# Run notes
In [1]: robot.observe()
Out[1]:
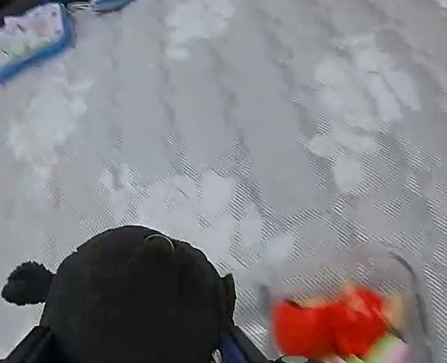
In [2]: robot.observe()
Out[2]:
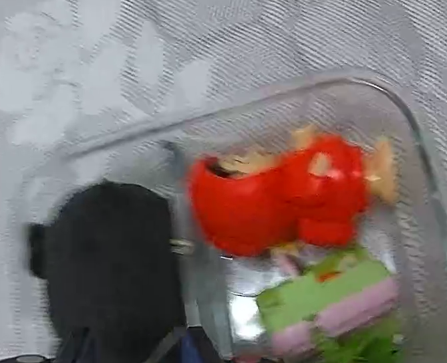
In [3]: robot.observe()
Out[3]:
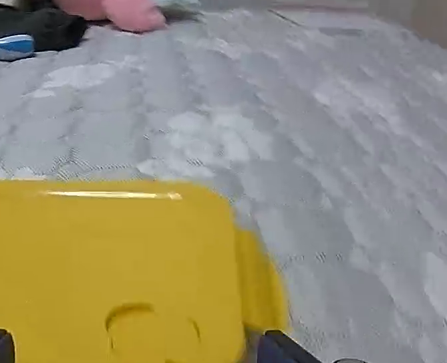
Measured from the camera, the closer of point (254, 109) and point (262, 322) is point (262, 322).
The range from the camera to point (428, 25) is 133.2 cm.
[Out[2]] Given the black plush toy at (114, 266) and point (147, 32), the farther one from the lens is point (147, 32).
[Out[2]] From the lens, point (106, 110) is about 27.9 cm away.
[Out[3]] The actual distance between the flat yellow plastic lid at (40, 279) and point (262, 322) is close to 9.1 cm.
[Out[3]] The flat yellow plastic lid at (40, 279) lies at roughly 19.0 cm from the camera.
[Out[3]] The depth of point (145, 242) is 21.6 cm.
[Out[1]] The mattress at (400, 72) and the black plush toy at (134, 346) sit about 32.5 cm from each other.
